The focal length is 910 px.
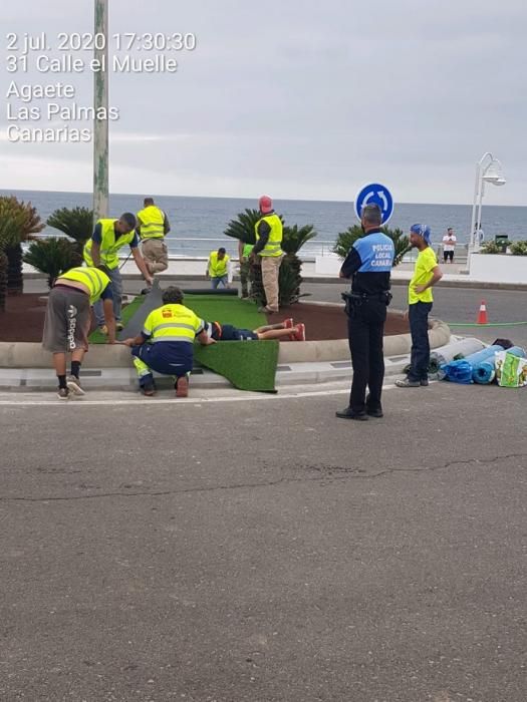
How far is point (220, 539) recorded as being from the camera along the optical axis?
507cm

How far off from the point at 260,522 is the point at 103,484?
1202 mm

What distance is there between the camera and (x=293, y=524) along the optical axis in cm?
533

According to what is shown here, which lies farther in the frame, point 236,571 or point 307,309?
point 307,309

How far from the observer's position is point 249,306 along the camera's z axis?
46.3 feet

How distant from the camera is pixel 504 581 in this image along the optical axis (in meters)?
4.58

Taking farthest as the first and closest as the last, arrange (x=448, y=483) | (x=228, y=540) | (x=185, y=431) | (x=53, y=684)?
1. (x=185, y=431)
2. (x=448, y=483)
3. (x=228, y=540)
4. (x=53, y=684)

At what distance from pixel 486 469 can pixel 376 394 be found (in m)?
1.80

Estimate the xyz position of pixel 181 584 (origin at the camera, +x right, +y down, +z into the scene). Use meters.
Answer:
(-0.40, 1.13, 4.45)

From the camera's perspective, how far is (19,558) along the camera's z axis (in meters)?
4.71

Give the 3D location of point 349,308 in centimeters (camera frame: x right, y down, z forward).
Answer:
(79, -39, 832)

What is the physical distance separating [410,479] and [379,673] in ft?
8.95

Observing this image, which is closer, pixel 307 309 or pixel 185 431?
pixel 185 431

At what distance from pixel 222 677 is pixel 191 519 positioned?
1827 millimetres

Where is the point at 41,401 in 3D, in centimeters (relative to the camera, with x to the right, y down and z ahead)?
(-204, 47, 841)

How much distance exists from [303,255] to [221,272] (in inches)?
894

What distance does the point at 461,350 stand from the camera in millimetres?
11188

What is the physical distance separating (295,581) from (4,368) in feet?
18.9

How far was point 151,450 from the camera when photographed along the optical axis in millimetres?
6816

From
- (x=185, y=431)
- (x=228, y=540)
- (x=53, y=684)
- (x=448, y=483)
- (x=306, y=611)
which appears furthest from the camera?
(x=185, y=431)

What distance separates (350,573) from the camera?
183 inches

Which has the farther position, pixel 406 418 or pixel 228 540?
pixel 406 418

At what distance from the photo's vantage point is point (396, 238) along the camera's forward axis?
17797mm
